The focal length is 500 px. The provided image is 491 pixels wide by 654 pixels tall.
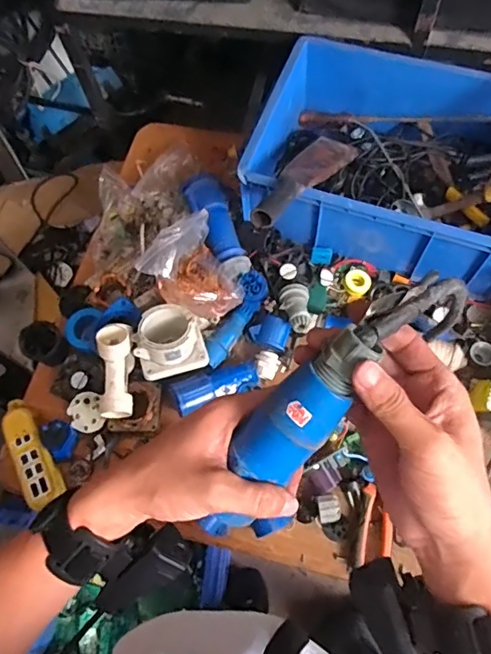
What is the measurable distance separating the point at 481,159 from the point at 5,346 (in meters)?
1.143

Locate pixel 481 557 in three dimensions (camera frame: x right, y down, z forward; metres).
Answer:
(0.124, 0.122, 0.261)

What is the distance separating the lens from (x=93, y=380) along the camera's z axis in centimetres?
85.3

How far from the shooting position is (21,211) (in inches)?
53.31

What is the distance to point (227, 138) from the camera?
3.490 feet

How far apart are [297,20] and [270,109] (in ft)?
0.834

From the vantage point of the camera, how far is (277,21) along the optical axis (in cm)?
96.9

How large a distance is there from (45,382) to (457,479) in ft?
2.494

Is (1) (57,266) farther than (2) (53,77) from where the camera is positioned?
No

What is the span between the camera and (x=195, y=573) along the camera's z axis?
1211 mm

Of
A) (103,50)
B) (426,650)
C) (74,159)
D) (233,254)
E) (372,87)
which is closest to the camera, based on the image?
(426,650)

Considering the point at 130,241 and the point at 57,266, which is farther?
the point at 57,266

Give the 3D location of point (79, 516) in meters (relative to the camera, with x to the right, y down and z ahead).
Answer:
(-0.103, 0.118, 0.312)

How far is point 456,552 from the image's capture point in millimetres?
265

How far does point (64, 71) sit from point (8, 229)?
535 mm

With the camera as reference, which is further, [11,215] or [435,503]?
[11,215]

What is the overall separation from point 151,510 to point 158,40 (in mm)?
1789

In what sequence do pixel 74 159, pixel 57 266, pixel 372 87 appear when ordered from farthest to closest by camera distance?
1. pixel 74 159
2. pixel 57 266
3. pixel 372 87

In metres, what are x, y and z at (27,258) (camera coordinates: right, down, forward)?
(-0.591, -0.186, 1.353)

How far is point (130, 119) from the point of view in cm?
143.7

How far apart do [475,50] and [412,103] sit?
0.137m

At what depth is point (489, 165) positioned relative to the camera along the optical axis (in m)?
0.996

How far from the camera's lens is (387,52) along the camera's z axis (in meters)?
0.935
